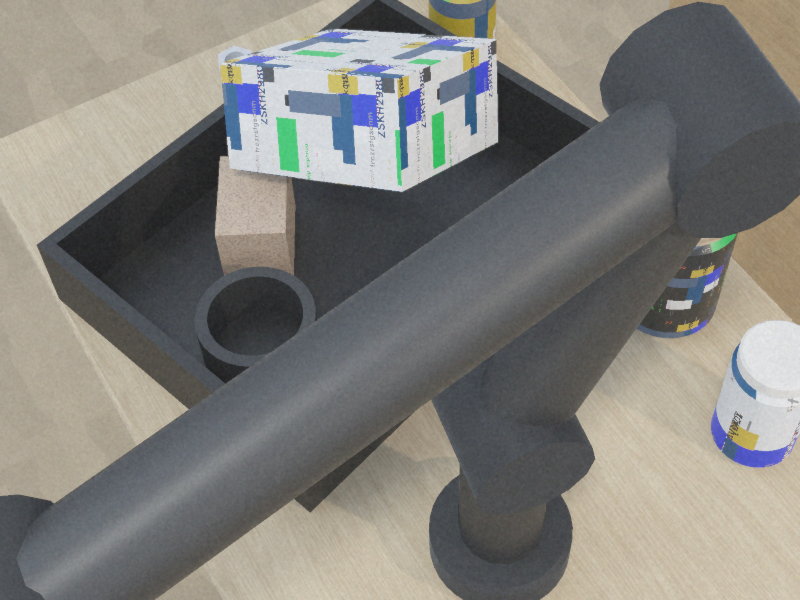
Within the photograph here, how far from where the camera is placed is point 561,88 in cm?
123.5

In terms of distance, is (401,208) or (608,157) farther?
(401,208)

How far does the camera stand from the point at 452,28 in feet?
3.992

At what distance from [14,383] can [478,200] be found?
1208mm

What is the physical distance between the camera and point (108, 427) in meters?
2.066

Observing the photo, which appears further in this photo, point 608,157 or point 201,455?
point 608,157

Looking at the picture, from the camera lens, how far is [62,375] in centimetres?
212.5

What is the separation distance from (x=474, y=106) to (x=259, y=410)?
54.2 centimetres

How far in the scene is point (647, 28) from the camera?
0.635 meters

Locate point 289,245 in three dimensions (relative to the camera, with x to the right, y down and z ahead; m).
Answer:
(-0.091, -0.045, 1.082)

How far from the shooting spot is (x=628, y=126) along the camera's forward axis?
0.614 m

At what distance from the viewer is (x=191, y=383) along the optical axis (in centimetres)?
98.9

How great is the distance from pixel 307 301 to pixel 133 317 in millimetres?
136

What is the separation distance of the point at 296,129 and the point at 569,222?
0.455 meters

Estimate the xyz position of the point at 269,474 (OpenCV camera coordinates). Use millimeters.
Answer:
(-57, 76, 570)

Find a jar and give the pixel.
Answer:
[761, 396]

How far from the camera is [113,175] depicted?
1.188 metres
